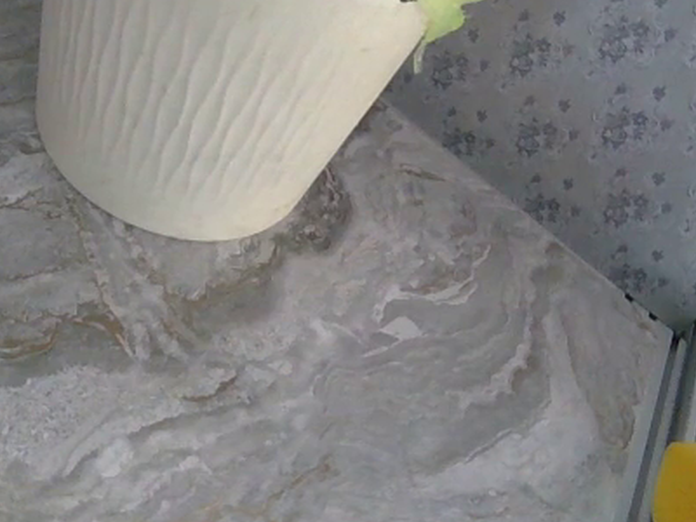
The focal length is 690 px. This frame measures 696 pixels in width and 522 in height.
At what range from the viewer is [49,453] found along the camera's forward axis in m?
0.358

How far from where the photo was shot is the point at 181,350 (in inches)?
16.91

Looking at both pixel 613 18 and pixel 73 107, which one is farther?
pixel 613 18

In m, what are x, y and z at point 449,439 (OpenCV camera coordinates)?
(0.070, 0.123, 0.485)

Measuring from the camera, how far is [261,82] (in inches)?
14.15

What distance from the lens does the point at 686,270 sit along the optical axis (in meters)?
0.722

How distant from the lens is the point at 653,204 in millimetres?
702

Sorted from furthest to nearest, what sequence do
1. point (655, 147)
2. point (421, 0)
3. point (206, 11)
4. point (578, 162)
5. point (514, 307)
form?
point (578, 162), point (655, 147), point (514, 307), point (421, 0), point (206, 11)

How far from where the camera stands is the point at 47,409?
371mm

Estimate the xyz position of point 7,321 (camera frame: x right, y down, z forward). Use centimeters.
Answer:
(-19.9, 3.5, 38.8)

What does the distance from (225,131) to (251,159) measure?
3.1cm

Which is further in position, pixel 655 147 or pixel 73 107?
pixel 655 147

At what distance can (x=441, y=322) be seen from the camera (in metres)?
0.548

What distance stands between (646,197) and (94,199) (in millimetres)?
534

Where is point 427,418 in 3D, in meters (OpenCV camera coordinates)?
(0.054, 0.109, 0.487)

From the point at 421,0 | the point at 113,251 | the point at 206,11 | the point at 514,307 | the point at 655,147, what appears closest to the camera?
the point at 206,11

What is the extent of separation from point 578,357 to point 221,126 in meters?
0.378

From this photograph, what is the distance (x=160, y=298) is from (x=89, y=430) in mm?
100

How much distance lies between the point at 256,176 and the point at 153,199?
70mm

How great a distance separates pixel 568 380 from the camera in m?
0.575

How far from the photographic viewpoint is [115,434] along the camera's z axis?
1.249ft

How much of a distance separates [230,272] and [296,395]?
0.327 ft

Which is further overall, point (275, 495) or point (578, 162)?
point (578, 162)
